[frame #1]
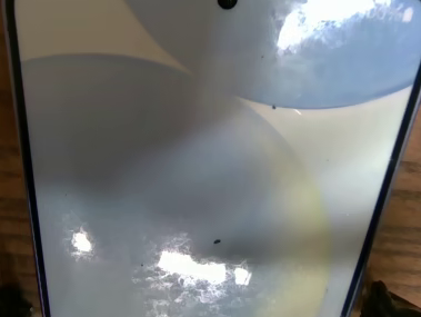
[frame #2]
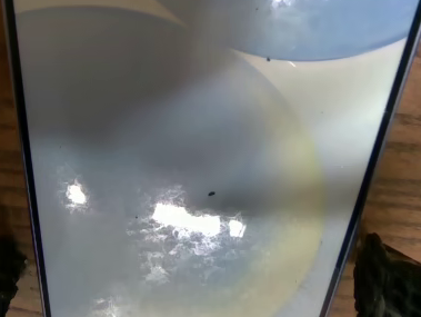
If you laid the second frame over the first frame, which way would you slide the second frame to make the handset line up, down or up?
down
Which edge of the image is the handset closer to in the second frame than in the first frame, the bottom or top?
top
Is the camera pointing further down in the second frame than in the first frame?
yes
